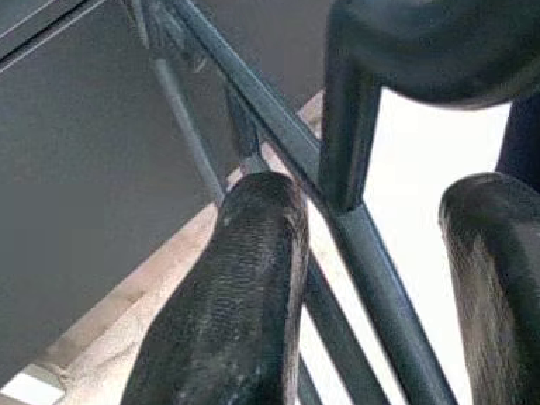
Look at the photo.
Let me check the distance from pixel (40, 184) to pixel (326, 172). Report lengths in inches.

20.6 in.

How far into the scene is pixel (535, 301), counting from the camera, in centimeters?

6.2 cm.

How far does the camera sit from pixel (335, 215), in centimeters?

9.5 cm.

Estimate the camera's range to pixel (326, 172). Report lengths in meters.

0.090 m.

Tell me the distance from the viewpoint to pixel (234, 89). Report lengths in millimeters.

129 mm.

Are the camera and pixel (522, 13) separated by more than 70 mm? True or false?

False.

